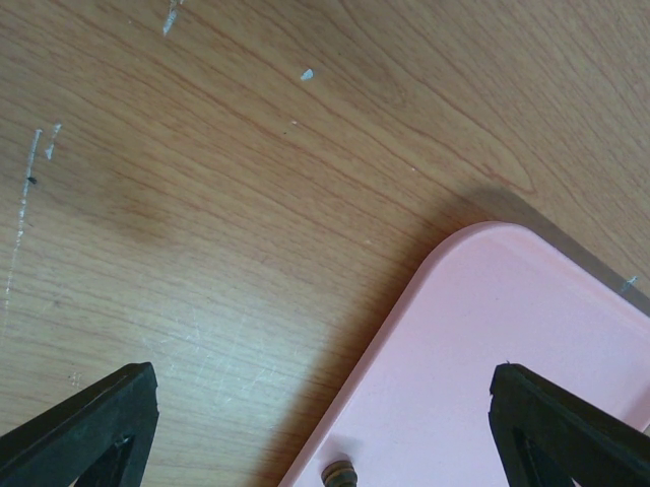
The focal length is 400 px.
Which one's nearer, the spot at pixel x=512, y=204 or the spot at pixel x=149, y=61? spot at pixel x=149, y=61
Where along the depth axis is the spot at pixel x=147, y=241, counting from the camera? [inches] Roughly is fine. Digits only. 5
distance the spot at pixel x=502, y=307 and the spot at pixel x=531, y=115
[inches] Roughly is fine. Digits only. 3
